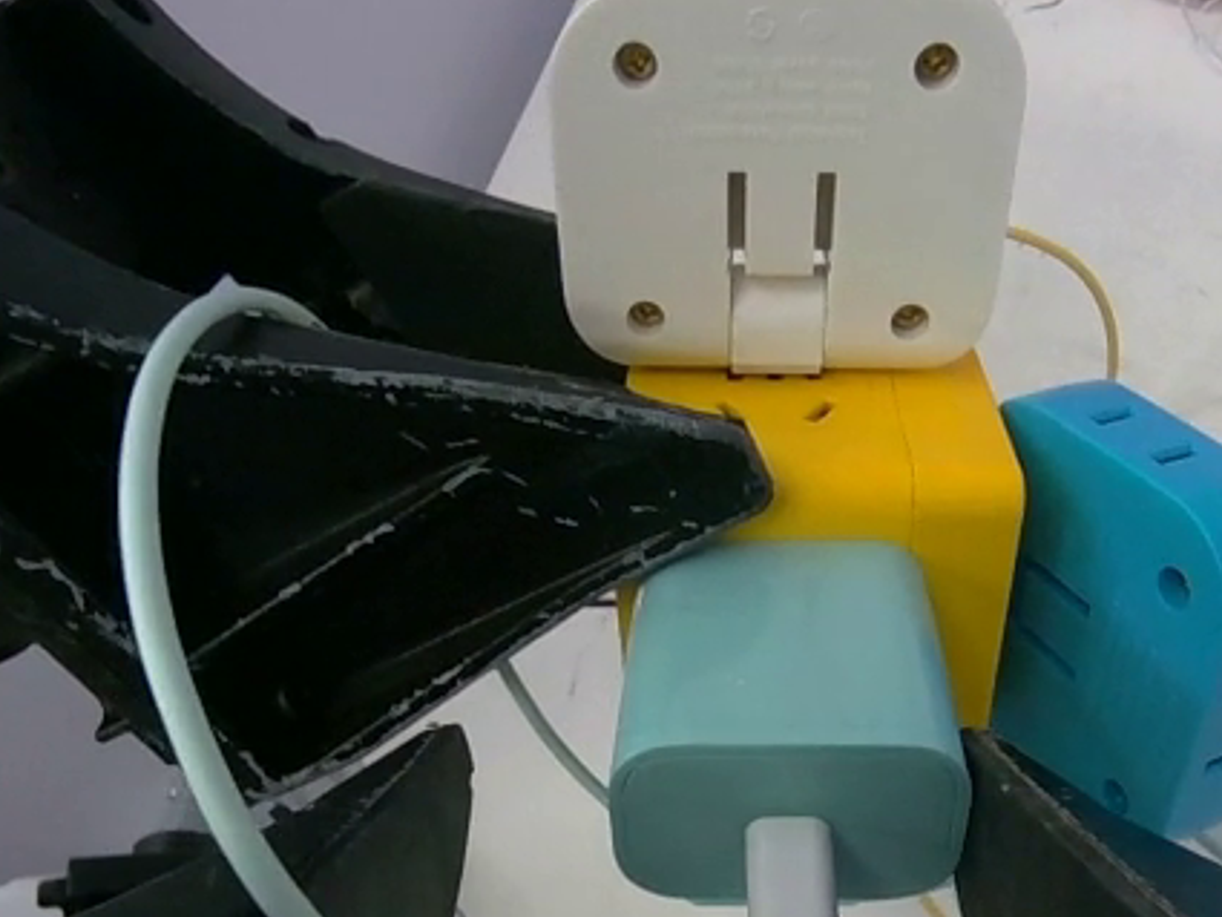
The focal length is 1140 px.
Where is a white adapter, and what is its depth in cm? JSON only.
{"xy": [786, 142], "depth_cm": 15.3}
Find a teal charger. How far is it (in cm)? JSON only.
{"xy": [786, 676], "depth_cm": 13.6}
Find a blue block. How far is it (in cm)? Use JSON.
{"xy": [1168, 561], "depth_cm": 14.8}
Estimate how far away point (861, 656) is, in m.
0.14
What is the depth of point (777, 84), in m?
0.15
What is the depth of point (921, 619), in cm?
14.6
